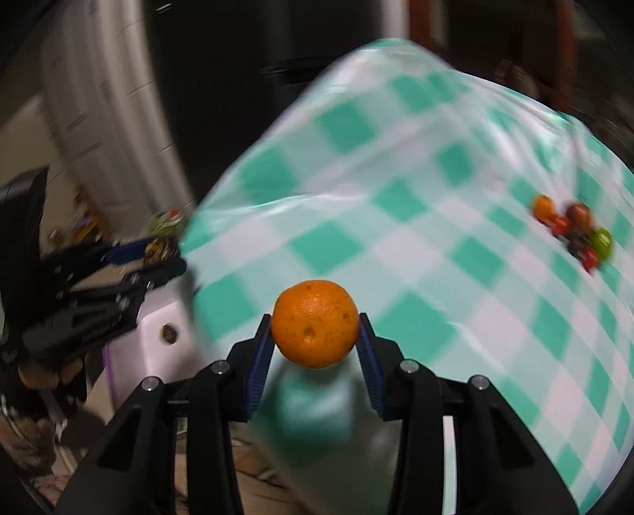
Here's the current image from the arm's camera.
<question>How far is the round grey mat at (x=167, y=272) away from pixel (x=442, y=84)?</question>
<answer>This image doesn't seem to have a round grey mat in it.</answer>
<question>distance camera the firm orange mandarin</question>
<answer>9.5 cm.</answer>
